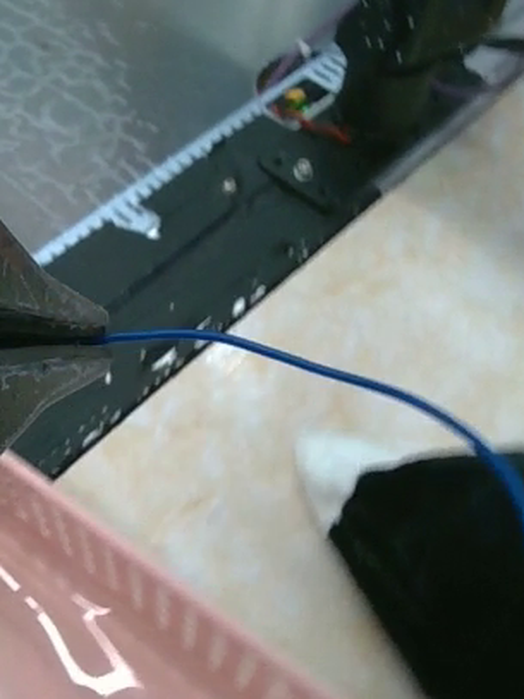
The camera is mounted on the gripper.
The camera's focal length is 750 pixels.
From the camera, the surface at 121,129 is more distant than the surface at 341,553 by 177 mm.
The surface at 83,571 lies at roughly 356 mm from the camera.
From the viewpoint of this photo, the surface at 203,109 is 571 mm away.
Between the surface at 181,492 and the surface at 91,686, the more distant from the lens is the surface at 181,492.
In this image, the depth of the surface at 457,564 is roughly 309 mm.
